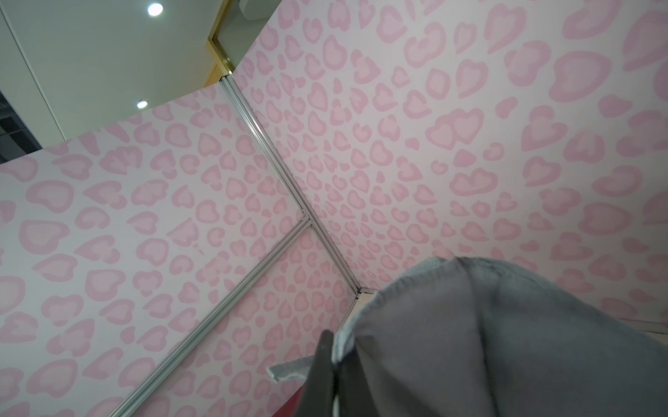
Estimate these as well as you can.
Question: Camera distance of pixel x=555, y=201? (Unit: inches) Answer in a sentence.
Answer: That's 19.1in.

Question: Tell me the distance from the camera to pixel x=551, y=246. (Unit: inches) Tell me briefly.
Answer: Estimated at 21.1in.

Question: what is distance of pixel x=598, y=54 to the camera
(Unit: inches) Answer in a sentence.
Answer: The camera is 14.0in from pixel x=598, y=54.

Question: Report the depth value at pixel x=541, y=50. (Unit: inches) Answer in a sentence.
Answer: I'd say 15.3in.

